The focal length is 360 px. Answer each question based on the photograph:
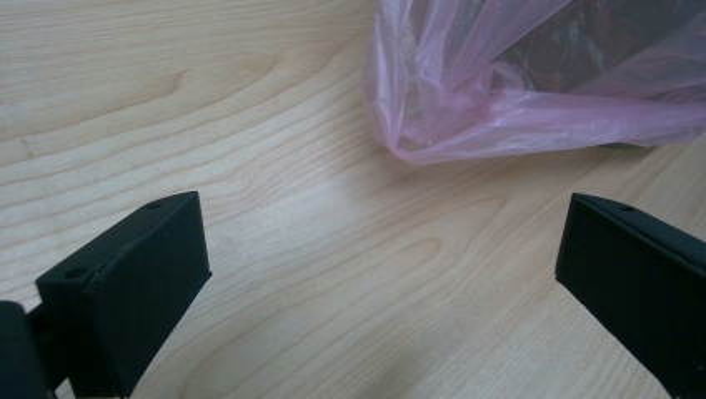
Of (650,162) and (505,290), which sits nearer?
(505,290)

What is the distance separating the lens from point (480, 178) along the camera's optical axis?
178 millimetres

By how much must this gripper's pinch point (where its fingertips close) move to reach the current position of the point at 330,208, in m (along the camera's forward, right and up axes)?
(0.035, -0.019, -0.002)

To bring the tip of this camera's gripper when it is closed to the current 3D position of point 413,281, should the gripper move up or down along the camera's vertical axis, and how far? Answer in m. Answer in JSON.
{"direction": "down", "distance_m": 0.029}

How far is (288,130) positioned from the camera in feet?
0.543

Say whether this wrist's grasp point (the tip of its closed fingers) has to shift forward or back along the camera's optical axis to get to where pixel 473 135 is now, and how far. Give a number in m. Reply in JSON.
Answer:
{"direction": "forward", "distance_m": 0.030}

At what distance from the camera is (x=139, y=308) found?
2.51 inches

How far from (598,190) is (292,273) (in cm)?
17.3

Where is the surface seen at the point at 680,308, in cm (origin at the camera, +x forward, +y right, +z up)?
(6.2, 5.7, -1.9)

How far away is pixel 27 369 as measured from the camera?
0.046 metres

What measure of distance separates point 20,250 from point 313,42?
168 mm

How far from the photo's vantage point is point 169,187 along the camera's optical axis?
0.134 m

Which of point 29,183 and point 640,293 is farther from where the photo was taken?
point 29,183

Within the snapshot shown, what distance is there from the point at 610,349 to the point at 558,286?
2.8 centimetres

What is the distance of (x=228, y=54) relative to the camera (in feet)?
0.612

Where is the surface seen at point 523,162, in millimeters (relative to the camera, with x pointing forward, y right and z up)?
(195, 92, 20)

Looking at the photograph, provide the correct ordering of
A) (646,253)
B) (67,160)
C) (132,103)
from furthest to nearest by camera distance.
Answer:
1. (132,103)
2. (67,160)
3. (646,253)

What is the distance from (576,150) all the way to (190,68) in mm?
219

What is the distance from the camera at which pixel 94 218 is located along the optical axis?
0.396 feet

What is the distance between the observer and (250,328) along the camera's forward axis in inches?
4.44

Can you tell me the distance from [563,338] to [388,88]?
4.62 inches

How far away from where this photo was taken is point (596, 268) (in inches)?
3.13

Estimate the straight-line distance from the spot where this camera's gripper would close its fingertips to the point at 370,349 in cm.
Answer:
4.8

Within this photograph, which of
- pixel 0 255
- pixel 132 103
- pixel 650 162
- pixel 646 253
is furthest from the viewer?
pixel 650 162

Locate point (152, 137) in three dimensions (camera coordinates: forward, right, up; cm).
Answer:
(14.5, -8.1, 2.5)

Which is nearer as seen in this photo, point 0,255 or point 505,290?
point 0,255

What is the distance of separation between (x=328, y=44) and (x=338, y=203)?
0.378 feet
